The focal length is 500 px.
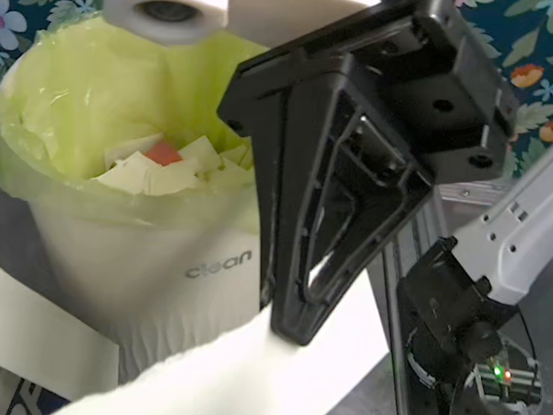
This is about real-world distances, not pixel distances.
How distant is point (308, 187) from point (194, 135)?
0.411 metres

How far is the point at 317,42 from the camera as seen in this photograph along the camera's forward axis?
0.177 meters

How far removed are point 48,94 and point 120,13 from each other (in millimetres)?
313

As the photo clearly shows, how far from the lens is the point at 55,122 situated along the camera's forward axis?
1.413 feet

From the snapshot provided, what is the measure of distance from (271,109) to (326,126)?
27mm

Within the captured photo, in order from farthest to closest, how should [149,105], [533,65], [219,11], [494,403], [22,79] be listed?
[533,65], [149,105], [22,79], [219,11], [494,403]

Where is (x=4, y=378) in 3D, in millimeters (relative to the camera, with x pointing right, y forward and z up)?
(-179, 330, -103)

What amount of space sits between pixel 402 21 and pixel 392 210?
0.064m

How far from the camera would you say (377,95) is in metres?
0.175

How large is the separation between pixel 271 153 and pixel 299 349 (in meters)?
0.062

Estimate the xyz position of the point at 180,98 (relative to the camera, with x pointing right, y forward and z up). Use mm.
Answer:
(-106, 523, 111)

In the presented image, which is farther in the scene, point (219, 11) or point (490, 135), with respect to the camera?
point (490, 135)

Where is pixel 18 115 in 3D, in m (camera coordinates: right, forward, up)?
(-0.199, 0.365, 0.067)

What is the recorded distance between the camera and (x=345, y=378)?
182mm

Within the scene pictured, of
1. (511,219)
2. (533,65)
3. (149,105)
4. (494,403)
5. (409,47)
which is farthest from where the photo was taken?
(533,65)

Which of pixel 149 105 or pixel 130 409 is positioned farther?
pixel 149 105

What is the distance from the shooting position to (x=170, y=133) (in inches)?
21.64

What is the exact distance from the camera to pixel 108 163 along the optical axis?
52.8 centimetres

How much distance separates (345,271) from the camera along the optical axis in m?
0.179

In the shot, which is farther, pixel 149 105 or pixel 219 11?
pixel 149 105

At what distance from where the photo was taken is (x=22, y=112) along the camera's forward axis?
381 mm

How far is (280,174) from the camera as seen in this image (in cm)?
17.2

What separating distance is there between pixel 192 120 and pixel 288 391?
1.346ft
